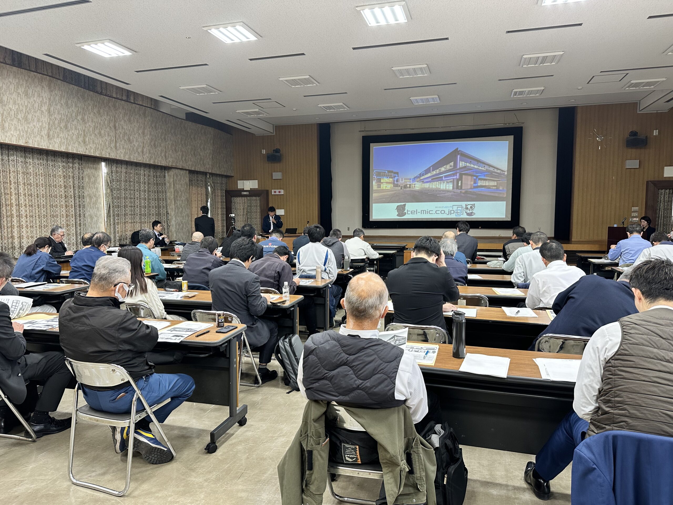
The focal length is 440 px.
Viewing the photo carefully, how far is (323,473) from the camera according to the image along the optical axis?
1776 mm

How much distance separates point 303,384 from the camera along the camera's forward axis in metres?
1.78

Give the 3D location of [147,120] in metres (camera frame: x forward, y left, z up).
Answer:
(9.82, 4.23, 2.96)

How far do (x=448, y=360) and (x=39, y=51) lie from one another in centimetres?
683

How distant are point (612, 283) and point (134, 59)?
666 cm

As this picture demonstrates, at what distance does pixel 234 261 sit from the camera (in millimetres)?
3938

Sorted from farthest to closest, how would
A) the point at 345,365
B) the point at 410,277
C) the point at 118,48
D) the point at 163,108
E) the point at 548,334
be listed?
the point at 163,108 > the point at 118,48 > the point at 410,277 > the point at 548,334 > the point at 345,365

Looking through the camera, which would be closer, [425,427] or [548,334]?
[425,427]

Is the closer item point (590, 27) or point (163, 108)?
point (590, 27)

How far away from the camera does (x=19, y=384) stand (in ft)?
9.19

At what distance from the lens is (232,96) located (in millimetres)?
8617

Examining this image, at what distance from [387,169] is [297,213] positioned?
2924 mm

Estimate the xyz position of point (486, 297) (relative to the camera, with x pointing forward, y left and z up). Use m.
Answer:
(4.30, -1.47, -0.44)

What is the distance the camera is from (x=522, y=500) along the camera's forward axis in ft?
7.95

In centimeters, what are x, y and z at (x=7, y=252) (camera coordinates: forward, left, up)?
(721, 542, 0)

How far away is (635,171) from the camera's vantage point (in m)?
10.8

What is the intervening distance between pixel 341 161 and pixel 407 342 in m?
10.5

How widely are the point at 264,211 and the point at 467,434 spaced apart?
11291 millimetres

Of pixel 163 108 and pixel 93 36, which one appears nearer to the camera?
pixel 93 36

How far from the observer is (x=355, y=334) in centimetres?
182

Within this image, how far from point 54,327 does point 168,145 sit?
323 inches

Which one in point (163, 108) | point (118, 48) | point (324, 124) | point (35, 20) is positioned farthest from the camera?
point (324, 124)

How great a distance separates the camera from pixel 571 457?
2188mm
